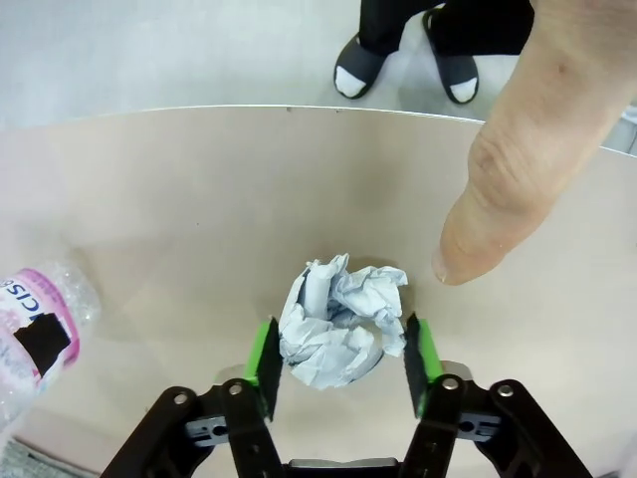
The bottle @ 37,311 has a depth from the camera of 4.5 inches.
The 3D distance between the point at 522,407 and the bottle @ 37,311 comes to 7.1 inches.
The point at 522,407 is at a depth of 3.4 inches.
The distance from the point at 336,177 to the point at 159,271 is 3.6 inches.
